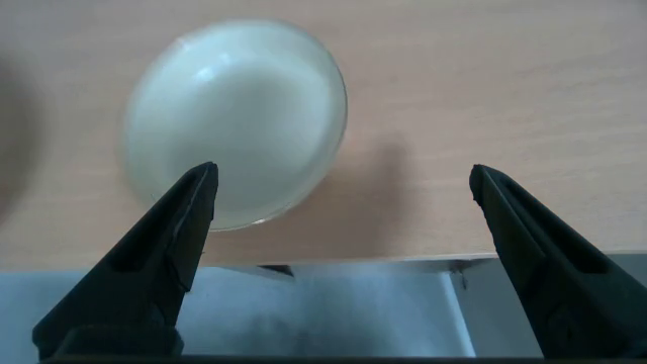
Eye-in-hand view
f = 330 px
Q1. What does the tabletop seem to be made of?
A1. Wood or wood-look laminate

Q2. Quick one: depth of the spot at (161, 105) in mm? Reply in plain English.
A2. I'd say 217 millimetres.

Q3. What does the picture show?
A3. A pale round dish sits near the edge of a light wood-look surface, with two dark gripper fingers in the foreground.

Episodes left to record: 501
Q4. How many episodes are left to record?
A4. There are 501 episodes left to record.

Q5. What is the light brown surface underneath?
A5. The pale round dish

